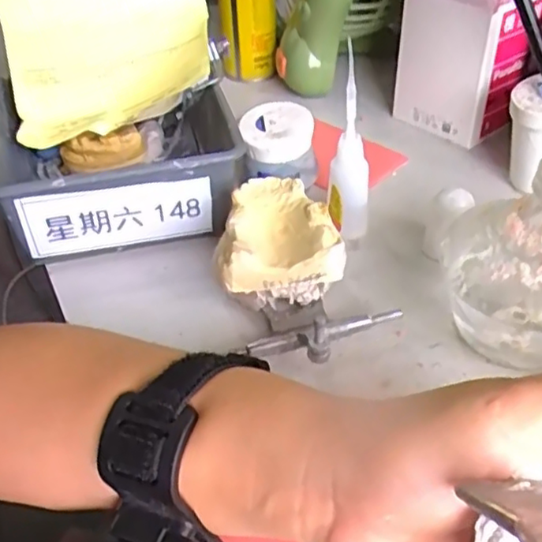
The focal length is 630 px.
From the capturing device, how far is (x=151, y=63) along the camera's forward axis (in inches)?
18.88

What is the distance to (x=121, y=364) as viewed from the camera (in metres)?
0.251

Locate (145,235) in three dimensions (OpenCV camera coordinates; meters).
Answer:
(-0.082, -0.023, 0.413)

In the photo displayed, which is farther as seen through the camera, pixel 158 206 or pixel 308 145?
pixel 308 145

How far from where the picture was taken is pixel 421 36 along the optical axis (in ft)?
1.706

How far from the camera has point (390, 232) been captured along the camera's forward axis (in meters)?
0.446

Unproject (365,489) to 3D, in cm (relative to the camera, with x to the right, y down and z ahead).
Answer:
(2.7, 6.2, 17.7)

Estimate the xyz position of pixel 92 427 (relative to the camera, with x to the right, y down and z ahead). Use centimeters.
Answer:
(-6.7, 5.9, 23.5)

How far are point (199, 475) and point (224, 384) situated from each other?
32 mm

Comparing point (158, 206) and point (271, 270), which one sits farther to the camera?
point (158, 206)

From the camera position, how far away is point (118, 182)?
1.238 feet

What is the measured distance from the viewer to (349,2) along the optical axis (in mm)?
565

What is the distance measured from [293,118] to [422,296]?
0.163 metres

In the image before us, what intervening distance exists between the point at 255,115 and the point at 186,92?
0.052 meters

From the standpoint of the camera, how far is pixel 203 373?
232mm

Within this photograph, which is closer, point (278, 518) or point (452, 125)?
point (278, 518)

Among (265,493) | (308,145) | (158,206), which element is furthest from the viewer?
(308,145)

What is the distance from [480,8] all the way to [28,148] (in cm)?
33.8

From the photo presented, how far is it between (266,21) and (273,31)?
1.4cm

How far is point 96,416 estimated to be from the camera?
235 millimetres

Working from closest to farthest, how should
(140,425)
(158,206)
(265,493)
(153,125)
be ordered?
(265,493), (140,425), (158,206), (153,125)

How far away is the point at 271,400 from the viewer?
0.210m

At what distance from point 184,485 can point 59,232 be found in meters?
0.224
